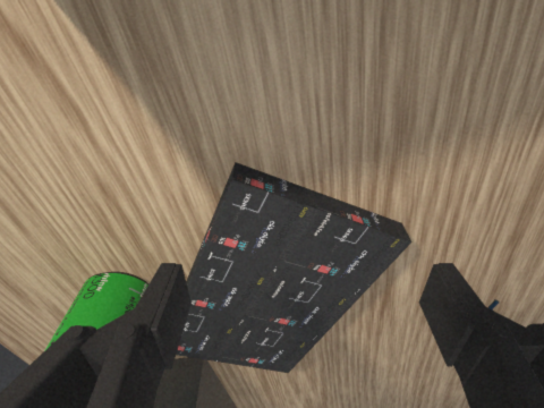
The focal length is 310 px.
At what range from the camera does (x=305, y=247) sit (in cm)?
19.3

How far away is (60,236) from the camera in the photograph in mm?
213

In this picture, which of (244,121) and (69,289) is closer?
(244,121)

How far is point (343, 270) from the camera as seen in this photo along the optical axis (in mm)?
206

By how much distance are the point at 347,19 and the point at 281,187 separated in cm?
8.8

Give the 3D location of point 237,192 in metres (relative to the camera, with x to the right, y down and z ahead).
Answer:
(-0.018, -0.006, 0.167)

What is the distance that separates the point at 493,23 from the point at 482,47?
0.010 meters

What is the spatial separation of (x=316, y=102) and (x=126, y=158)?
0.358 ft

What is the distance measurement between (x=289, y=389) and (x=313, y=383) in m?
0.030

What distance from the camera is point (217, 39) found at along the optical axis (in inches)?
5.57

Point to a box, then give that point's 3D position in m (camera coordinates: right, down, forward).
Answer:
(280, 271), at (0.006, 0.045, 0.206)

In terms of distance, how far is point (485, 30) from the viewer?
0.138 meters

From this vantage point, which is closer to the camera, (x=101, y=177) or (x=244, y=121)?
(x=244, y=121)

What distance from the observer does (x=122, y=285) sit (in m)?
0.222

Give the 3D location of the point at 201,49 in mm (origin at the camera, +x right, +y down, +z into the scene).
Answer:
(-32, -71, 144)

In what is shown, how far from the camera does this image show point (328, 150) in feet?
0.574

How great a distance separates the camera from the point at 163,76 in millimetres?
151

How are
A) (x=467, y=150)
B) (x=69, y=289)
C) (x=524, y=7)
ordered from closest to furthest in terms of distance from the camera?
(x=524, y=7)
(x=467, y=150)
(x=69, y=289)
